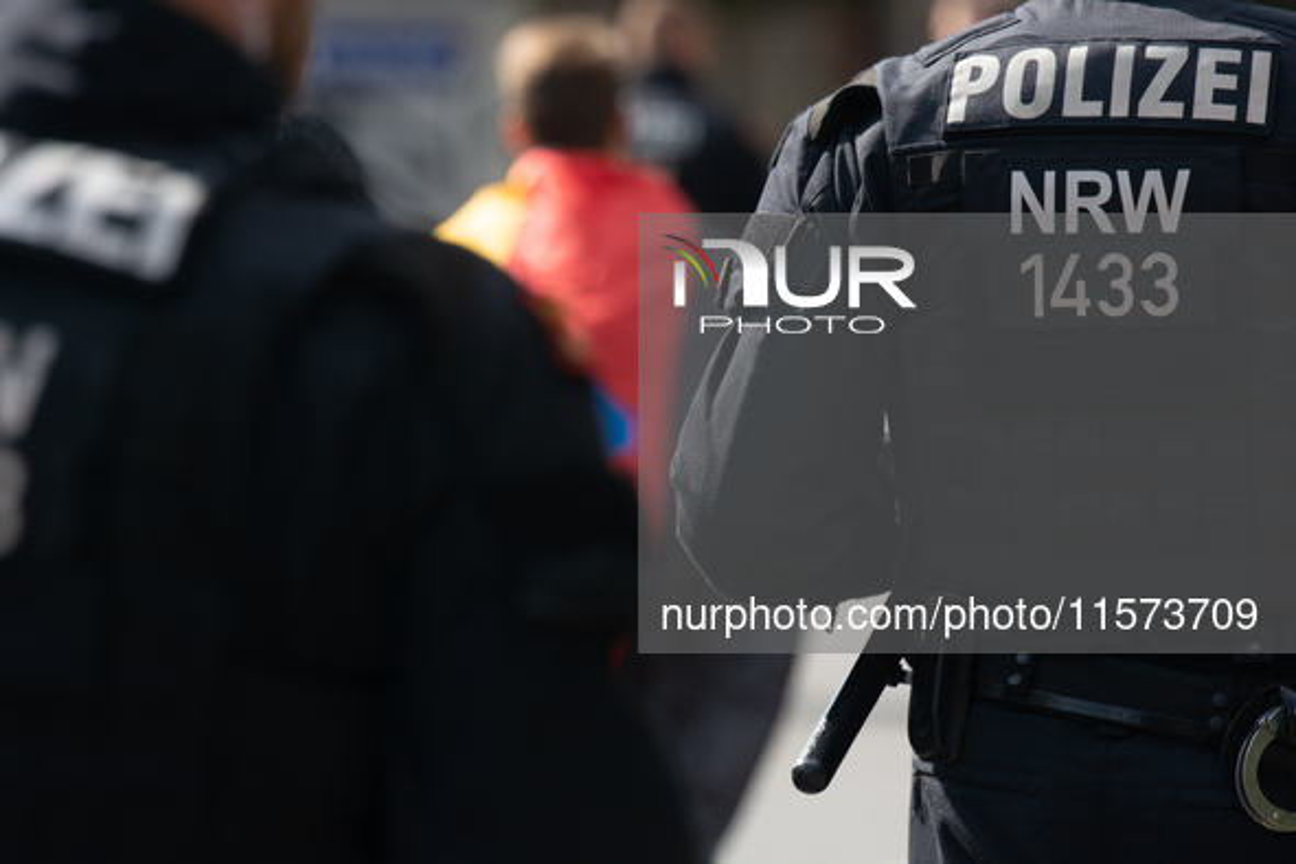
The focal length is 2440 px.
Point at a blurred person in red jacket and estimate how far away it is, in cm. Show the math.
Position in the image: (582, 226)
Opposite edges: (529, 20), (656, 529)
Apparent span = sqrt((656 - 529)**2 + (529 - 20)**2) = 525 px
Physical span ~ 73.0 cm
Distance from the camera = focal length * physical span / apparent span = 2440 * 73.0 / 525 = 339.3 cm
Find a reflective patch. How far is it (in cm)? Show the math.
Position in the image: (1112, 86)
Opposite edges: (950, 91), (1275, 82)
Apparent span = sqrt((1275 - 950)**2 + (91 - 82)**2) = 325 px
Physical span ~ 27.6 cm
Distance from the camera = focal length * physical span / apparent span = 2440 * 27.6 / 325 = 207.2 cm
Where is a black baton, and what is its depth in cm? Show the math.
Position in the image: (843, 722)
Opposite edges: (801, 790), (887, 654)
Apparent span = sqrt((887 - 801)**2 + (790 - 654)**2) = 161 px
Physical span ~ 14.8 cm
Distance from the camera = focal length * physical span / apparent span = 2440 * 14.8 / 161 = 224.3 cm
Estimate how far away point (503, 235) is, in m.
3.37
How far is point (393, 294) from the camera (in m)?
1.54
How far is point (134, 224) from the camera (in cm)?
154.5
